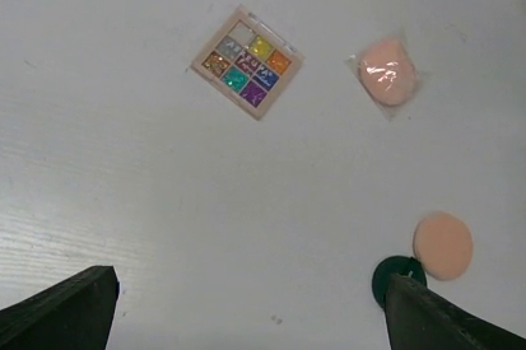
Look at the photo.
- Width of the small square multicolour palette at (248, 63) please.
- about 7.2cm
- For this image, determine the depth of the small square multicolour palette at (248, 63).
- about 41.8cm
